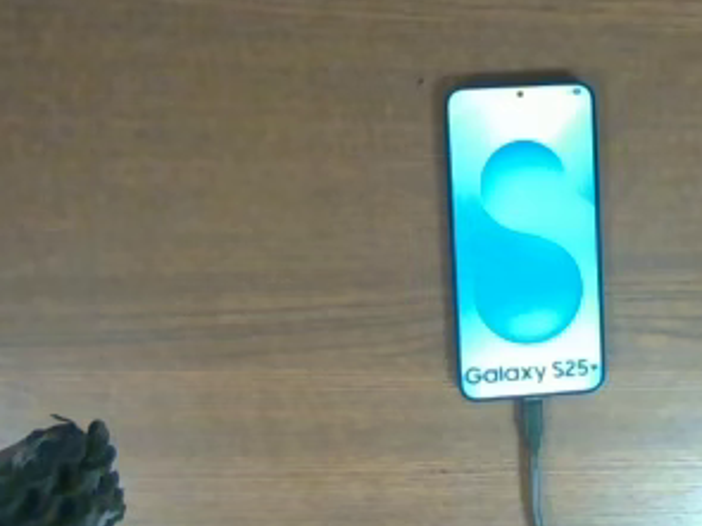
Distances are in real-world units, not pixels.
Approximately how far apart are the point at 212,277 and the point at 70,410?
0.10m

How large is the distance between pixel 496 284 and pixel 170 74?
7.46 inches

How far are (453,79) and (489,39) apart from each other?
0.090 feet

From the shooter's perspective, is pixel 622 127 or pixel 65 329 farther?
pixel 65 329

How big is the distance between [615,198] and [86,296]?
0.27m

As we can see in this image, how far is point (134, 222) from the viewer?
0.40m

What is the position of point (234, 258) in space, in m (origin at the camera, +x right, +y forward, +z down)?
(-0.056, 0.399, -0.003)

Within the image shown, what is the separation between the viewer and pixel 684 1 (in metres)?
0.37

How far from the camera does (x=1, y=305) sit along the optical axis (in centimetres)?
40.8

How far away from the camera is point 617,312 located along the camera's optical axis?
39.2cm

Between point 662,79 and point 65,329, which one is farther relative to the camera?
point 65,329

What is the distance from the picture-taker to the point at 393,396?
15.92 inches

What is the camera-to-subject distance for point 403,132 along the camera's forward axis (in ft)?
1.26

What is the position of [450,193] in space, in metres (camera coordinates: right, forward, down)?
(0.051, 0.383, -0.034)

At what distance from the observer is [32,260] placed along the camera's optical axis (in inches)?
15.90

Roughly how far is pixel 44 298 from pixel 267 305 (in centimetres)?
10.7

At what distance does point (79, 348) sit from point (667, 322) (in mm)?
297

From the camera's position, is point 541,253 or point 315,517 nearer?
point 541,253

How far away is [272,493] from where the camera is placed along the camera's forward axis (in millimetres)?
415

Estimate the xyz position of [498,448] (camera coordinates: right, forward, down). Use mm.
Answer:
(78, 406, 97)

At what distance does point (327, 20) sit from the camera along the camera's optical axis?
380 mm
